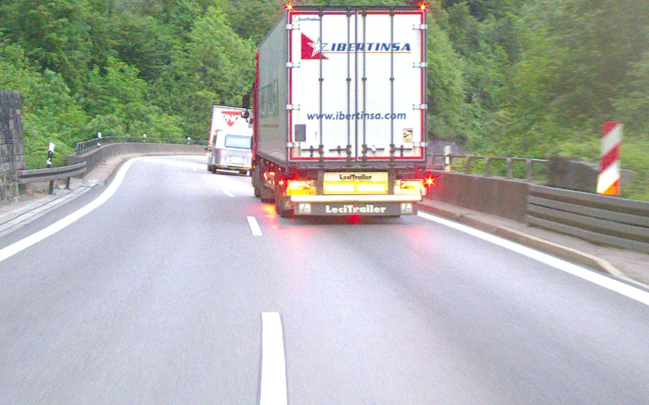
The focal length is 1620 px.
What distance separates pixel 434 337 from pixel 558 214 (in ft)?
42.4

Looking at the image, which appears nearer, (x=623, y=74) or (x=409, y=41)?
(x=409, y=41)

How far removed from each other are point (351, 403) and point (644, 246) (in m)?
11.8

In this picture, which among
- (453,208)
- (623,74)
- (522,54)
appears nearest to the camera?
(453,208)

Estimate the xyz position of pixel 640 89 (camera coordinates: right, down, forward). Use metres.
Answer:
(8.64, -3.08, 44.49)

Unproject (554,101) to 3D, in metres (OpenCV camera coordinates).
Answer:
(7.93, -3.47, 56.02)

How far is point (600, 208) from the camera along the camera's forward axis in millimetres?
22902

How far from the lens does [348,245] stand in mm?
23988

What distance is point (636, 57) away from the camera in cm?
4241

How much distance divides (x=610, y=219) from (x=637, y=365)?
11.0 meters

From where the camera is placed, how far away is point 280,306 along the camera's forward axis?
1534cm

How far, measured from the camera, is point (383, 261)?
68.8 ft

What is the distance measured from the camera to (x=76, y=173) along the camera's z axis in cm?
4347

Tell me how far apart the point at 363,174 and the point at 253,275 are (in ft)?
31.9

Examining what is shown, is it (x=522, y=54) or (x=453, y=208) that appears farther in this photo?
(x=522, y=54)

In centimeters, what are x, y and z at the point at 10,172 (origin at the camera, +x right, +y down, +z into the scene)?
(-643, -61, 3318)

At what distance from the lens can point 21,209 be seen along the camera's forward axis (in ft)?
109

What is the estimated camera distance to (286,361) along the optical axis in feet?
37.9

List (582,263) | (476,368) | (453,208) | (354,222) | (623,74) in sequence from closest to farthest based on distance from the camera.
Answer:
(476,368) → (582,263) → (354,222) → (453,208) → (623,74)

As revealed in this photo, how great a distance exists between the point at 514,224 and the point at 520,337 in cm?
1502

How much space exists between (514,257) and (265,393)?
12154 millimetres

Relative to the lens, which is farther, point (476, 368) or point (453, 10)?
point (453, 10)

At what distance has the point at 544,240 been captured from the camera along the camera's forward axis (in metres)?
23.7
